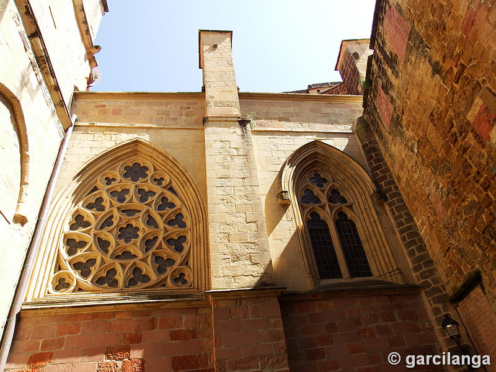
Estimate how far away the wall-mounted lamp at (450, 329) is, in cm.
439.5
